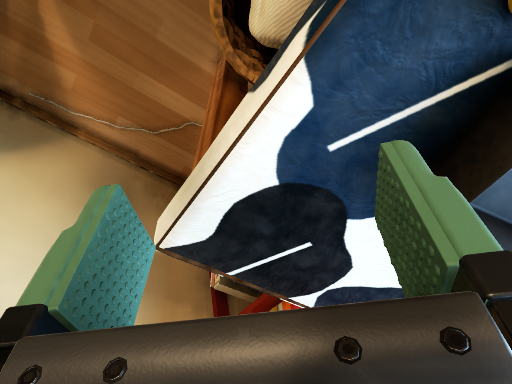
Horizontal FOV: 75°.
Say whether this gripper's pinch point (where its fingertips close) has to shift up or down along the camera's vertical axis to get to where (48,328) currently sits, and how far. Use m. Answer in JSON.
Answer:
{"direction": "down", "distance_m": 0.031}

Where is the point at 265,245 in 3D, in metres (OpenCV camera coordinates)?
(0.014, 0.078, 0.485)

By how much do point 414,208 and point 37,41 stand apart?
49.60 inches

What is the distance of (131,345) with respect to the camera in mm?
66

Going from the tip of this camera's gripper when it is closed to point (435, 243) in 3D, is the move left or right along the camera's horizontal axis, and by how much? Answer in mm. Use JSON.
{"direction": "right", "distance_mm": 44}

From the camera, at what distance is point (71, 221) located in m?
0.965

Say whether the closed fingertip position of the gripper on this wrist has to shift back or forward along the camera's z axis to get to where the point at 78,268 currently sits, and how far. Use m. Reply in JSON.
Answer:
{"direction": "back", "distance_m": 0.036}

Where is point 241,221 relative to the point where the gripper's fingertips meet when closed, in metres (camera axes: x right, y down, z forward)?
(-0.019, 0.036, 0.321)

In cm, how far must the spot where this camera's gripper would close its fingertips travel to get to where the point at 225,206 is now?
30.6

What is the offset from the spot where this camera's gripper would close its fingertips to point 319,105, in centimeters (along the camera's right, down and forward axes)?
(6.7, -9.3, 21.2)

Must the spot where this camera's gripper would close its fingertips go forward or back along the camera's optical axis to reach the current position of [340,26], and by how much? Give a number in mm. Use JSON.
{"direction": "forward", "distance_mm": 163}

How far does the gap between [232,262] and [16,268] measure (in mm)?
620

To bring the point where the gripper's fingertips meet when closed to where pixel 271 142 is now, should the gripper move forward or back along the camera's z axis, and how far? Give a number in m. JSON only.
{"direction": "forward", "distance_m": 0.240}

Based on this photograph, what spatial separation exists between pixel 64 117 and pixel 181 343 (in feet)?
4.388

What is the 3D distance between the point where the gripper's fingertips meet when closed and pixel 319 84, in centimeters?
23.5

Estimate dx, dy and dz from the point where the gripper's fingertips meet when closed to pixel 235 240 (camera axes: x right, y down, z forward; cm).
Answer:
(-2.8, 6.6, 34.7)

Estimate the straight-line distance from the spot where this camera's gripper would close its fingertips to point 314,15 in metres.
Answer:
0.250

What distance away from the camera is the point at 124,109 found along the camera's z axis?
1166 mm

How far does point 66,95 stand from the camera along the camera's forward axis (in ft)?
3.710

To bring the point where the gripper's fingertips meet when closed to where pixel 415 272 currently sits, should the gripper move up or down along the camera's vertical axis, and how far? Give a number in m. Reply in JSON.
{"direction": "down", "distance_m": 0.019}
